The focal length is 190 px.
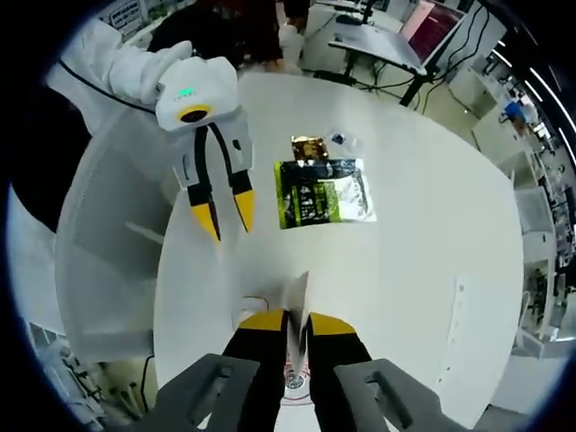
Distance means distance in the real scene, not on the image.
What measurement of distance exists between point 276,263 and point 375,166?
254mm

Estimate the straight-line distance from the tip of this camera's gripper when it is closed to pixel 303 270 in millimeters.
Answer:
143

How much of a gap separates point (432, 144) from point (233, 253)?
1.746ft

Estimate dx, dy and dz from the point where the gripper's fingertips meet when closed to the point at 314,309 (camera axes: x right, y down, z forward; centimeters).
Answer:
(1.3, 6.9, 13.4)

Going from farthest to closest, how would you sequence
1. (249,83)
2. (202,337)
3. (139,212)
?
1. (249,83)
2. (139,212)
3. (202,337)

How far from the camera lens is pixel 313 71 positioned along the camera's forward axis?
4.336 feet

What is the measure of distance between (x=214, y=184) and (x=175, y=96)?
21.3cm

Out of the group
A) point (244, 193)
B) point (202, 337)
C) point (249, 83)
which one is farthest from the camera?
point (249, 83)

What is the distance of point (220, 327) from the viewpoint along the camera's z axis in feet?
0.785

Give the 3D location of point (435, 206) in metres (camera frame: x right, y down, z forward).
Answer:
(0.292, -0.039, 0.331)

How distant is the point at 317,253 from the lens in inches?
11.08

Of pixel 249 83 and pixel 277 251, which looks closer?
pixel 277 251

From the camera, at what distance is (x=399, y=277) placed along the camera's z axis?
0.285 m

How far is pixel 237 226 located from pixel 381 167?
0.284m

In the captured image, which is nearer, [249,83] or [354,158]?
[354,158]

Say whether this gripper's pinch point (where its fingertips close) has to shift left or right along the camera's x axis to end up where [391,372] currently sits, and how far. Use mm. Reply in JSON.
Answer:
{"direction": "right", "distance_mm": 22}

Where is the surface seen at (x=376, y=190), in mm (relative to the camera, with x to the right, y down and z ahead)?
(142, -62, 322)

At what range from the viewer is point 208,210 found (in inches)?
7.29

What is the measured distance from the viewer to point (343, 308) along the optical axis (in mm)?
265

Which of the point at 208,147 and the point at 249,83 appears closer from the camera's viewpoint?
the point at 208,147

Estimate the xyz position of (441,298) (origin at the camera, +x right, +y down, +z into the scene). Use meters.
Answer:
(0.287, 0.147, 0.282)

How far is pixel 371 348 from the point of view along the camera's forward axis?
25.0cm

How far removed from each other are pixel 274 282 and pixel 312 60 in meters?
1.844

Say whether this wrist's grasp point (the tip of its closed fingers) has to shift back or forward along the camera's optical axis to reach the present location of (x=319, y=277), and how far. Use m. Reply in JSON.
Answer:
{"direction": "forward", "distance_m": 0.145}

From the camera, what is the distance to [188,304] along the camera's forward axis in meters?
0.242

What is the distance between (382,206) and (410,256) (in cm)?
10.6

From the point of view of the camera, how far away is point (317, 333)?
0.270 ft
